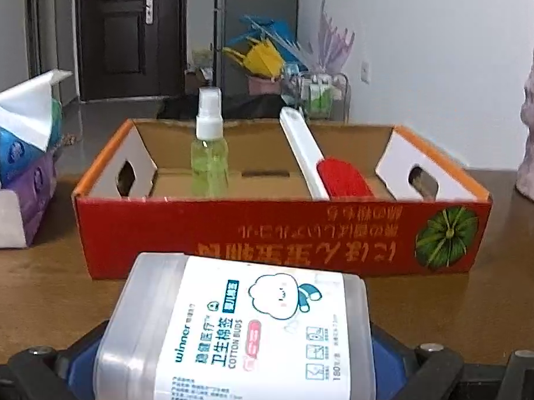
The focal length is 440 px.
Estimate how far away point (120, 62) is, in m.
4.313
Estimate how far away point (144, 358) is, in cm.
11.2
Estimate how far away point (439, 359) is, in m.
0.093
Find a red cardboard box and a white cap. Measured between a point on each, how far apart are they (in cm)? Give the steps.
Red cardboard box: at (134, 203), depth ≈ 29.7 cm
White cap: at (209, 126), depth ≈ 35.5 cm
Gap in the image plane ≈ 8.1 cm
Depth gap = 35.5 − 29.7 = 5.8 cm
Distance = √(gap in the image plane² + depth gap²) = √(8.1² + 5.8²) = 10.0 cm
